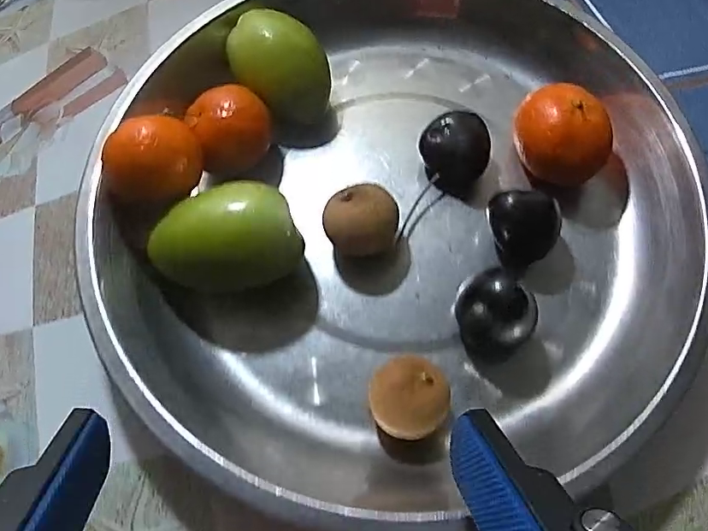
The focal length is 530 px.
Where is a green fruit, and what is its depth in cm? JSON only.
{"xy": [228, 239], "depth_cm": 16.6}
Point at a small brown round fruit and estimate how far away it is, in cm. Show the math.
Location: (362, 212)
Edges: (322, 220), (398, 220)
Size in the image = 398 − 322 = 76 px
True size ≈ 2.6 cm
Depth = focal length × true size ÷ size in the image = 530 × 2.6 ÷ 76 = 18.1 cm
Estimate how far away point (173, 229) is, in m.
0.173
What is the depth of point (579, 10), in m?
0.178
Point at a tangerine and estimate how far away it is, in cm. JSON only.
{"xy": [561, 131], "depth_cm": 16.2}
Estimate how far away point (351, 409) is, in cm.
17.0
